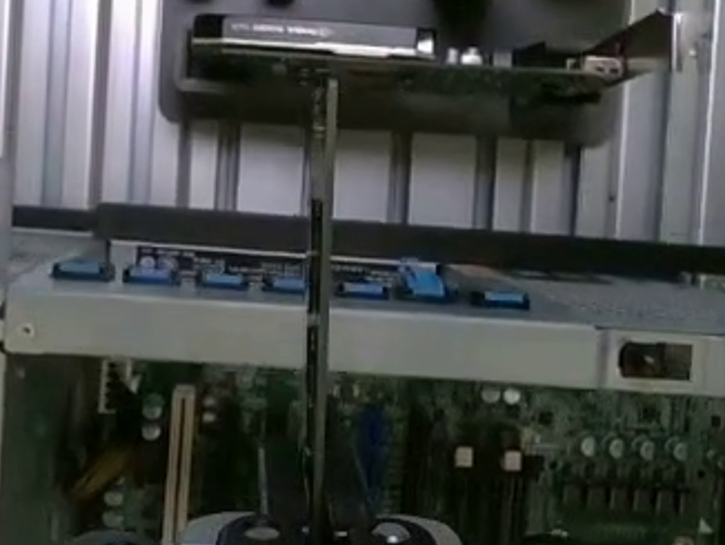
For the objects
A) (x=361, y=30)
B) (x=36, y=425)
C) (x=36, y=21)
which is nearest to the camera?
(x=36, y=425)

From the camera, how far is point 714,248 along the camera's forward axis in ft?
1.350

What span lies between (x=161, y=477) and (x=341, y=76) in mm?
187

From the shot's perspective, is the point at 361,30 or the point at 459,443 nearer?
the point at 361,30

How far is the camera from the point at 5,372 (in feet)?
0.737

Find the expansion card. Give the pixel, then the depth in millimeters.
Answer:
[416,58], 318 millimeters

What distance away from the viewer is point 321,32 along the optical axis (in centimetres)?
31.4

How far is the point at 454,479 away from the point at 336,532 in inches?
11.51

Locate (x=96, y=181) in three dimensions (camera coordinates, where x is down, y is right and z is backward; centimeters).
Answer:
(-4.1, -11.9, -38.1)

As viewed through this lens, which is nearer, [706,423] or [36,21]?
[36,21]

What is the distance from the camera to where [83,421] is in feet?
1.161

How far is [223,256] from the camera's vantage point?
1.240 ft

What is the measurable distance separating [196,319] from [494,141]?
0.728 feet

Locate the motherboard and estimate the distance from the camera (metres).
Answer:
(528,463), 0.400 metres

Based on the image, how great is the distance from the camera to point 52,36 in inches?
14.62

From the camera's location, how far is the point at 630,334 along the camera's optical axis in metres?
0.246

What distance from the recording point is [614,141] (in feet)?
1.372

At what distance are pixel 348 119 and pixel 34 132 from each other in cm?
14.1

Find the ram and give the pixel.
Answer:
(319, 305)

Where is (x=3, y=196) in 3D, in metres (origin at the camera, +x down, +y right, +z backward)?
(-0.022, -0.106, -0.247)
